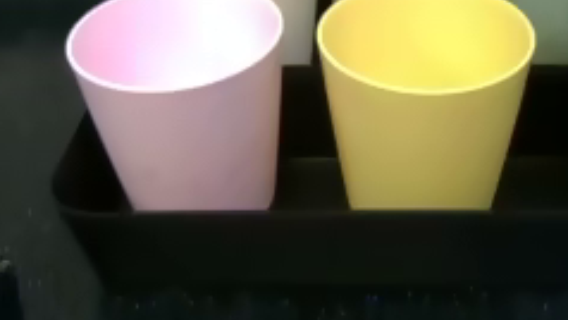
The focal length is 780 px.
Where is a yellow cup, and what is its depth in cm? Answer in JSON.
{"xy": [426, 41], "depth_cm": 29.5}
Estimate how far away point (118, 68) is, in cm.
27.6
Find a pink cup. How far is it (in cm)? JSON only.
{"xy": [170, 44], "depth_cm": 29.0}
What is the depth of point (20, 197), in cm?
33.1
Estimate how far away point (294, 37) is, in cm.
35.0
